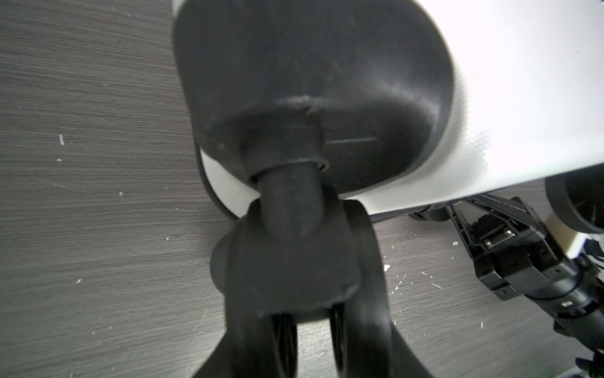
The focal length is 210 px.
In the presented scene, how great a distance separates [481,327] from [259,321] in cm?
41.1

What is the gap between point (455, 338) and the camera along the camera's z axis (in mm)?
293

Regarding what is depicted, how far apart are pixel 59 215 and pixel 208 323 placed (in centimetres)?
15.8

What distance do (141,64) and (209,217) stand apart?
0.577 feet

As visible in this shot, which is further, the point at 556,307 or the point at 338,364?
the point at 556,307

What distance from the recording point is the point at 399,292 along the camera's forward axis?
280 mm

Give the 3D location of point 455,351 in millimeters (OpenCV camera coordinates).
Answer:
(200, 218, 289)

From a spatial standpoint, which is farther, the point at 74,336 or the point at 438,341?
the point at 438,341

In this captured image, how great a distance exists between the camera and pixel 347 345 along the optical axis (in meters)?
0.055

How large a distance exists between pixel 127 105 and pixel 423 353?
17.39 inches

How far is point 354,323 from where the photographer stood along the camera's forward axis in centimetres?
5.3

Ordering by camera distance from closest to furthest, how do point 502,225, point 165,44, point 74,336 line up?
point 74,336 → point 502,225 → point 165,44

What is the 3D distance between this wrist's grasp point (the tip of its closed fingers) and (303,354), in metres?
0.178

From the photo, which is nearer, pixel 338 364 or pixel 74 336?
pixel 338 364

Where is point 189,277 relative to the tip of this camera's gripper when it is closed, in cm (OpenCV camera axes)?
(-11.5, 3.6, 11.2)

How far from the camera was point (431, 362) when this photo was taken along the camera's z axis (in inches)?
10.77

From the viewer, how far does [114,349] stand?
0.585 ft

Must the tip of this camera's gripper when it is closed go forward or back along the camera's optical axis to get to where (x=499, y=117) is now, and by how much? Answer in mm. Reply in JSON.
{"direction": "back", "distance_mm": 37}

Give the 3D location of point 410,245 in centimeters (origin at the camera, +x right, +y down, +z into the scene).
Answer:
(14.6, 8.6, 30.2)

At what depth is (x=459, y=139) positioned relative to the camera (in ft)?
0.198

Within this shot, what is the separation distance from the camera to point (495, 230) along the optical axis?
0.705 ft

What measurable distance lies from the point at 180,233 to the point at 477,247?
31.4cm

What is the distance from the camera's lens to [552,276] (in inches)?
7.58

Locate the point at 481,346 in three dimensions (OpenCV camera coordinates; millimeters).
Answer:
(250, 223, 305)

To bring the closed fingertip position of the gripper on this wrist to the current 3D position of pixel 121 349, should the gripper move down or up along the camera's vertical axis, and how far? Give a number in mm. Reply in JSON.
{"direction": "down", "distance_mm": 82}

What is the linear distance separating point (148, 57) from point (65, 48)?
70mm

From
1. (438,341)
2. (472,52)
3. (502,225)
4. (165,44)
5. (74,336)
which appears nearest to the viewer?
(472,52)
